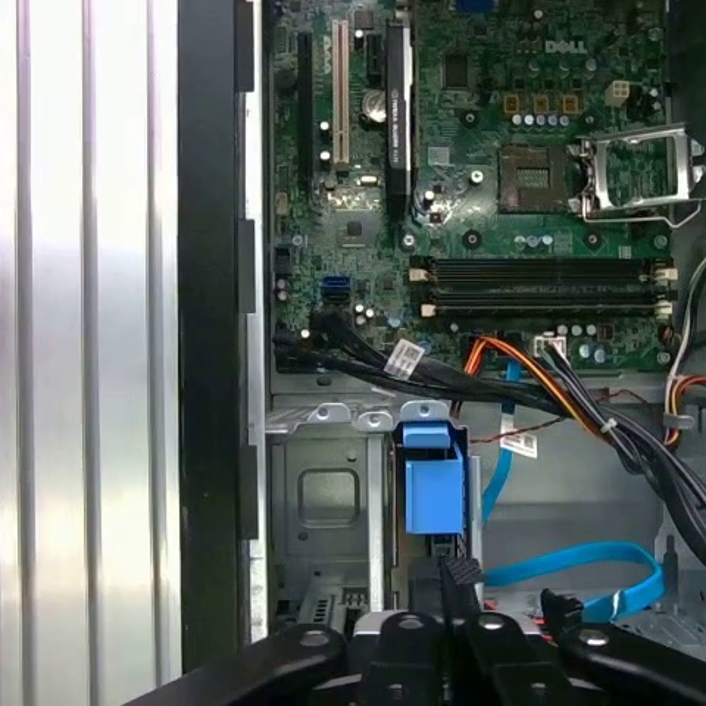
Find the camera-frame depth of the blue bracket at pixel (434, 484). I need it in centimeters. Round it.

21 cm

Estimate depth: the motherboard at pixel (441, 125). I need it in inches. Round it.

14 in

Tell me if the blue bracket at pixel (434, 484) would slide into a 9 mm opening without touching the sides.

no

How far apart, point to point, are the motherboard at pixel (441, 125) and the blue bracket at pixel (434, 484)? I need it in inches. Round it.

9 in

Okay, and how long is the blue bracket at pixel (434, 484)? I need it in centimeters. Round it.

4 cm

